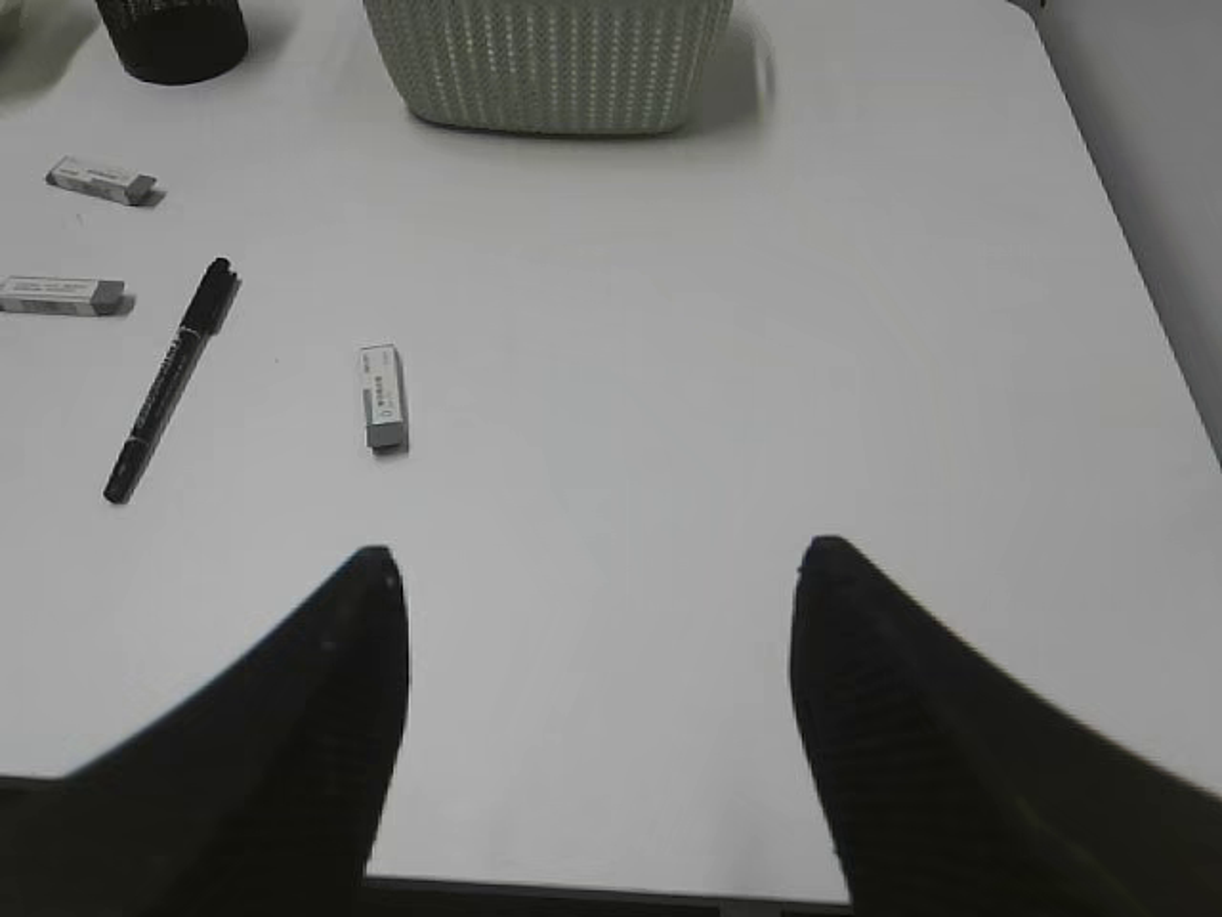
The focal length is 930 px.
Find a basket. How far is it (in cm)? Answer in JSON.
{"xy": [556, 58], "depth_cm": 49.3}
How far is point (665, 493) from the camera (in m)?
0.396
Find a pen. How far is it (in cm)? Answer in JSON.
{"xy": [168, 381], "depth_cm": 41.7}
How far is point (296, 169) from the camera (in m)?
0.517
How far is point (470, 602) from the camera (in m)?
0.363
